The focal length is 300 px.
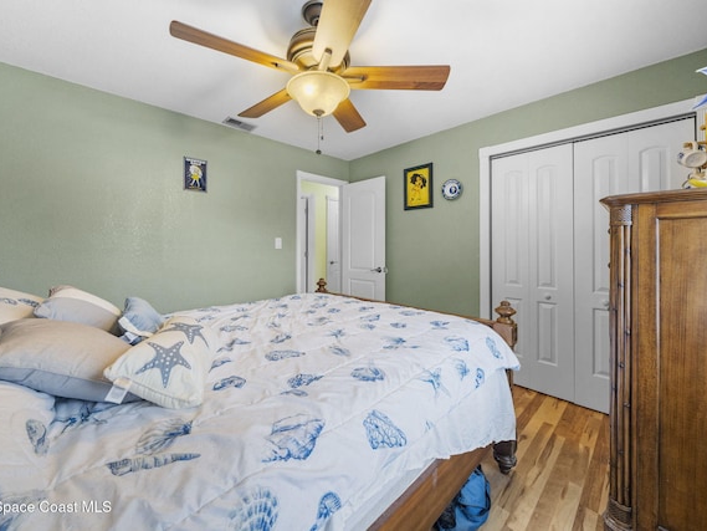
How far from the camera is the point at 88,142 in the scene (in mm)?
2172

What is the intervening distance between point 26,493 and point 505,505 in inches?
68.2

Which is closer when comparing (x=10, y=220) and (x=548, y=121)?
(x=10, y=220)

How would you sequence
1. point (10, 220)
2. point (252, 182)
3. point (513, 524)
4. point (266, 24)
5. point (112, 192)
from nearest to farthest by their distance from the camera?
point (513, 524)
point (266, 24)
point (10, 220)
point (112, 192)
point (252, 182)

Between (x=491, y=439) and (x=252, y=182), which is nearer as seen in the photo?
(x=491, y=439)

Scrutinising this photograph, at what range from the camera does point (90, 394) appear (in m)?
0.73

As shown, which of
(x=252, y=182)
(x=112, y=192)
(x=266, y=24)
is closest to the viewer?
(x=266, y=24)

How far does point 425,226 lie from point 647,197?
2185 mm

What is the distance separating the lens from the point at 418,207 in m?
3.28

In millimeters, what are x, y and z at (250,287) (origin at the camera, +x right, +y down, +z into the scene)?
(-1082, 230, 3091)

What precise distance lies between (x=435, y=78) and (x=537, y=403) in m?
2.43

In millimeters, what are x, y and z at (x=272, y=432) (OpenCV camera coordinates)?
(-186, 378, 679)

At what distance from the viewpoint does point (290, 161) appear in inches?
132

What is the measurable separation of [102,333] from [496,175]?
294cm

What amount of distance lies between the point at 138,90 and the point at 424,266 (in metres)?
2.92

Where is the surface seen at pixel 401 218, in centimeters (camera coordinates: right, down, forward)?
(53, -54, 345)

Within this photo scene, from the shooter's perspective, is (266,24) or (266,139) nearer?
(266,24)

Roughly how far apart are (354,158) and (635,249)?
10.6 ft

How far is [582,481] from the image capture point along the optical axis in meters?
1.59

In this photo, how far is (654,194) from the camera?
3.53 feet

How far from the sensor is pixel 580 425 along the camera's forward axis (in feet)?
6.93

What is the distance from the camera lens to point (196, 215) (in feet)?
8.89

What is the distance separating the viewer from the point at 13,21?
154 centimetres
